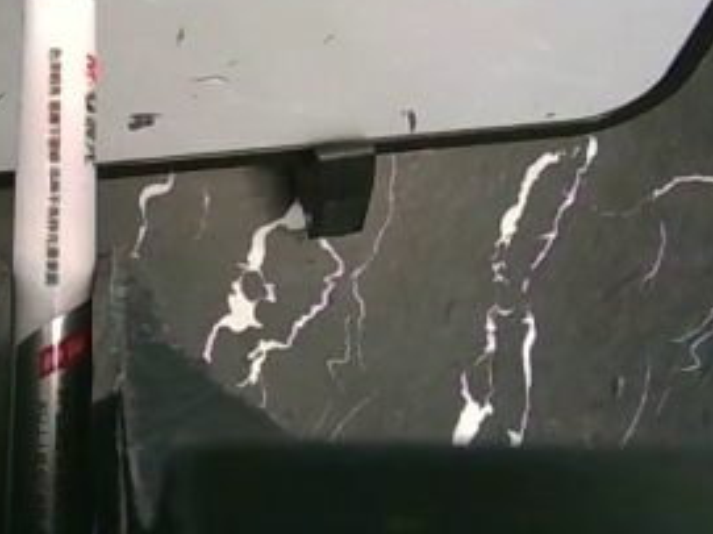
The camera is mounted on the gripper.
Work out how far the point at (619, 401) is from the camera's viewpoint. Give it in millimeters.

312 millimeters.

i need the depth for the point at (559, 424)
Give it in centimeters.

30.9 centimeters.

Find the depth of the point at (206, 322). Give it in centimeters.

27.9 centimeters.

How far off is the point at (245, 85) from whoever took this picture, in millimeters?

221 millimeters.

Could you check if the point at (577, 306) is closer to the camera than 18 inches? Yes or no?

Yes.

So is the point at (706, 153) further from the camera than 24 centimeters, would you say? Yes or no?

Yes.

